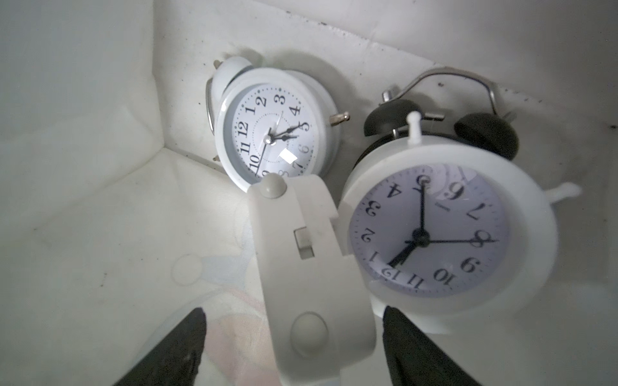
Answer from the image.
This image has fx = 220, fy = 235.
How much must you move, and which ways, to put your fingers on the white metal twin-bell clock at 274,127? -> Left by 0.7 inches / up by 2.4 inches / forward by 3.1 inches.
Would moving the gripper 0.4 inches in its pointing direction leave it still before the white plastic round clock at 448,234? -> Yes.
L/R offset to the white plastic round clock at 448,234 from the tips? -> Right by 2.9 inches.
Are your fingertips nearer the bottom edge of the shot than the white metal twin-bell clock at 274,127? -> Yes.
